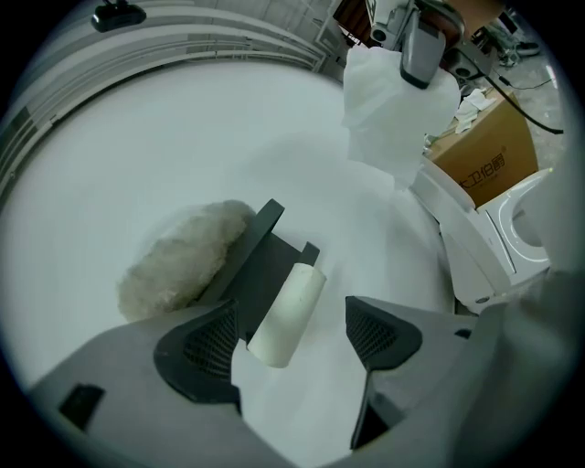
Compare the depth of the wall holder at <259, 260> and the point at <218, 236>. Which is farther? The wall holder at <259, 260>.
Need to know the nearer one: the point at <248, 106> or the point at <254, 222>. The point at <254, 222>.
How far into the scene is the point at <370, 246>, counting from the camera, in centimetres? 31.7cm.
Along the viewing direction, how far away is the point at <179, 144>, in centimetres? 22.9cm.
